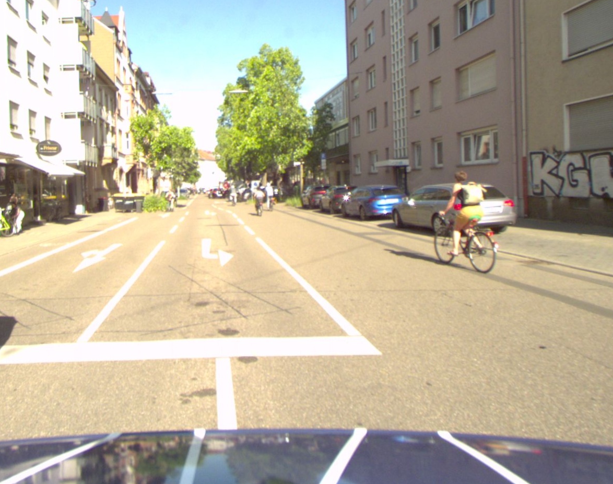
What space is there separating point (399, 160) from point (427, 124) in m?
2.73

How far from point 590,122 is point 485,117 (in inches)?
193

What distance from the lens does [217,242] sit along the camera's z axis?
1382 cm

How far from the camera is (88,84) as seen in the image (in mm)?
26045

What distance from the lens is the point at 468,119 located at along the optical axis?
21134 mm

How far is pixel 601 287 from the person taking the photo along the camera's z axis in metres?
8.66

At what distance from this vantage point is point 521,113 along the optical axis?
58.8 ft

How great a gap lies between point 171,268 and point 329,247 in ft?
15.5

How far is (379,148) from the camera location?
31327 mm

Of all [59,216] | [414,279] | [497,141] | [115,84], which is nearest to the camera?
[414,279]

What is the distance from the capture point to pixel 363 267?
393 inches

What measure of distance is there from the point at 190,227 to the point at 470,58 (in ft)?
43.6

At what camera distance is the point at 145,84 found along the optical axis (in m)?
58.7

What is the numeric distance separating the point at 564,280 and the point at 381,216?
14.4 m

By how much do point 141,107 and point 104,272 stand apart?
51.4m

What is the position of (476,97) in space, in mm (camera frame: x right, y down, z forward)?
(6457, -5838, 20505)

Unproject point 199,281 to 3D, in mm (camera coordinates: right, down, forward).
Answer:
(-1951, 704, 8289)

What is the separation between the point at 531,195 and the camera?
18.0 metres

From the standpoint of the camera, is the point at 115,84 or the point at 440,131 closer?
the point at 440,131

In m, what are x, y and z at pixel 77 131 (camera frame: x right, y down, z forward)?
(-13.15, -6.24, 24.59)

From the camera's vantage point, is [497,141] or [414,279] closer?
[414,279]

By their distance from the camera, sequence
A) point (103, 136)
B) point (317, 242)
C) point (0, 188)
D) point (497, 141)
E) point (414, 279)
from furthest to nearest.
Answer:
1. point (103, 136)
2. point (497, 141)
3. point (0, 188)
4. point (317, 242)
5. point (414, 279)

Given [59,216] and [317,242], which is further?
[59,216]
